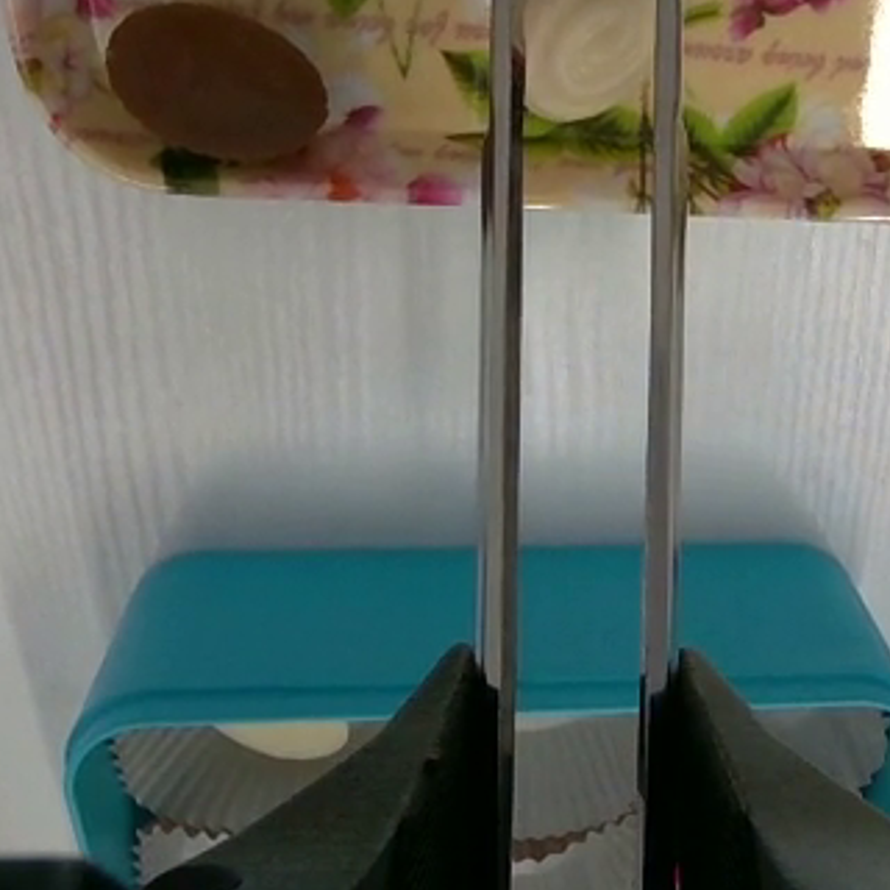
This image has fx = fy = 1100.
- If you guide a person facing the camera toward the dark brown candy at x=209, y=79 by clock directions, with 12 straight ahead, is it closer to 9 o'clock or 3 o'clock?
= 3 o'clock
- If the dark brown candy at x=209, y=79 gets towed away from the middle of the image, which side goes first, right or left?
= left
